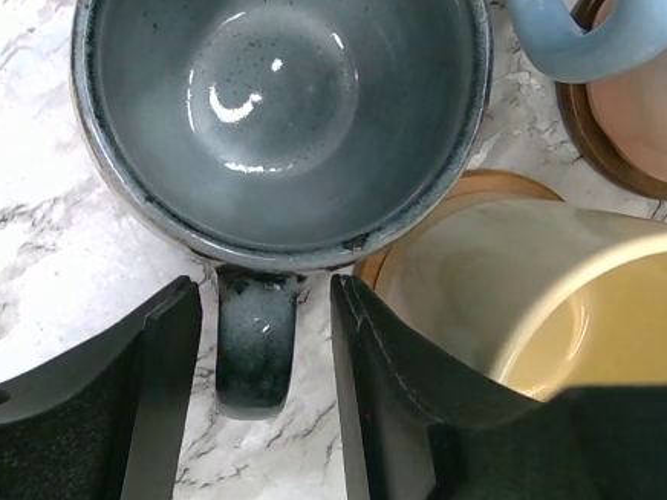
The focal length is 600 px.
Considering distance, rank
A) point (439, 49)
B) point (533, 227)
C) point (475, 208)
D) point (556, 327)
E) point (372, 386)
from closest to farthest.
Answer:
point (372, 386)
point (439, 49)
point (533, 227)
point (475, 208)
point (556, 327)

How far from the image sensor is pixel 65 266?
20.1cm

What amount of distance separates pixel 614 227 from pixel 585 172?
0.330 ft

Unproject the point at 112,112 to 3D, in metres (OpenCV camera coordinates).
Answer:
(-0.042, -0.026, 0.109)

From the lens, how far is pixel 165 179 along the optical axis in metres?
0.119

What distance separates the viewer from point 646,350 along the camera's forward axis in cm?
18.5

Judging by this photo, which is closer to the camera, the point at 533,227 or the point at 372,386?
the point at 372,386

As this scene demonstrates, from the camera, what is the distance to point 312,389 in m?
0.221

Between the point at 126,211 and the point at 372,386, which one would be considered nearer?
the point at 372,386

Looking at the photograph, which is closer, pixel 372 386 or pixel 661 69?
pixel 372 386

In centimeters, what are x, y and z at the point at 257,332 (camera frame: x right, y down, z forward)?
(-1.7, 1.8, 13.0)

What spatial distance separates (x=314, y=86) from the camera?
0.469 ft

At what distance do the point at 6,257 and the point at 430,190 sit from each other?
0.153 m

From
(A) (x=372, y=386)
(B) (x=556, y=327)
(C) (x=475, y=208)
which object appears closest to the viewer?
(A) (x=372, y=386)

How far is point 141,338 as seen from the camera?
99mm

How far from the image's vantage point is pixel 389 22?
13.2 cm

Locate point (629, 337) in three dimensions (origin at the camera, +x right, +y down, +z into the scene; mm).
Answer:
(91, 27, 192)

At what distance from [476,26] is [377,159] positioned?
0.035 metres

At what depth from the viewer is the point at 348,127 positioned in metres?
0.144

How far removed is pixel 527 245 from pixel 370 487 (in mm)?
74

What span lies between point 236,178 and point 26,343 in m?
0.117

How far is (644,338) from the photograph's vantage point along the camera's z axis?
18.4 centimetres

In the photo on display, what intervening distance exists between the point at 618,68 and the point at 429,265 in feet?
0.239
